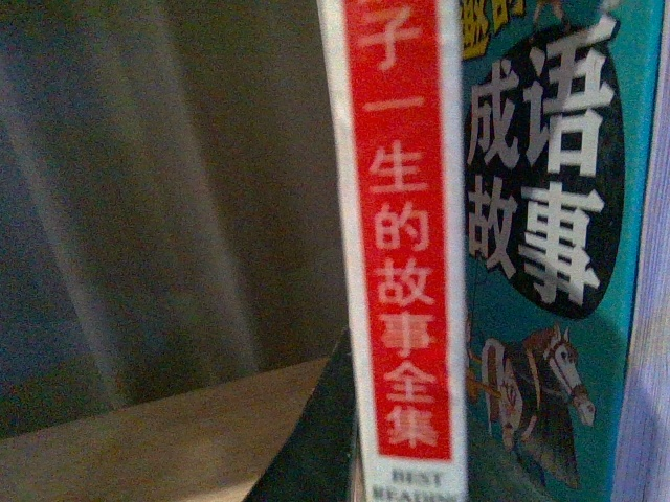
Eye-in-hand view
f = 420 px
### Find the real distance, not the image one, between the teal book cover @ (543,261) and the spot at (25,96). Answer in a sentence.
Measured point to point, the teal book cover @ (543,261) and the spot at (25,96) are 44.4 centimetres apart.

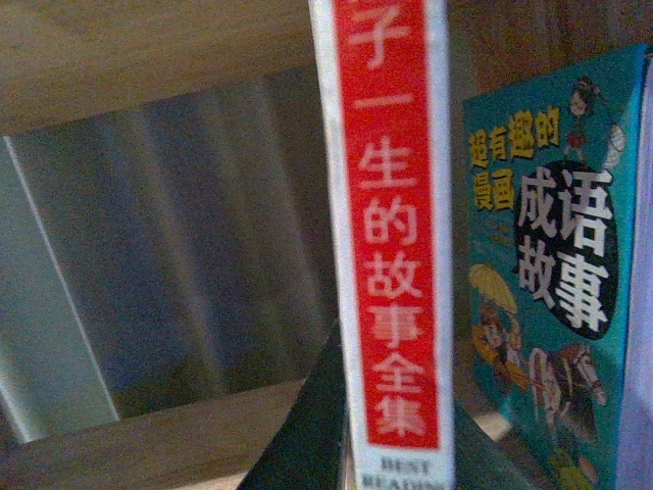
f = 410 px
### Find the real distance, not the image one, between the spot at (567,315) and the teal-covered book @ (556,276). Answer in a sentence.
Measured point to point, the spot at (567,315) and the teal-covered book @ (556,276) are 2.2 centimetres apart.

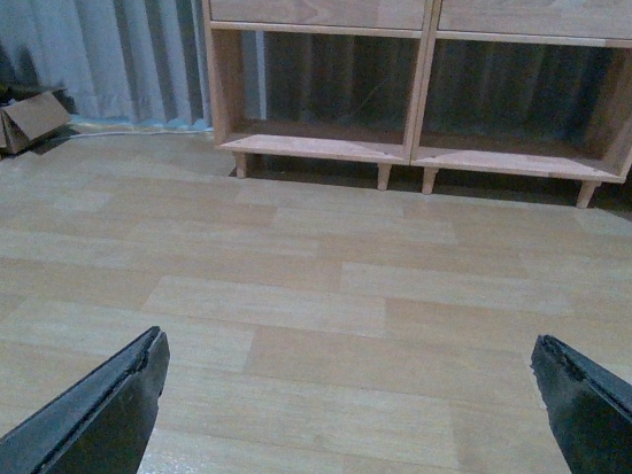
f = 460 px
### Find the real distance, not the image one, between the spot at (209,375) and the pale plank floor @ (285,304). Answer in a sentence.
Measured point to point, the spot at (209,375) and the pale plank floor @ (285,304) are 22.5 centimetres apart.

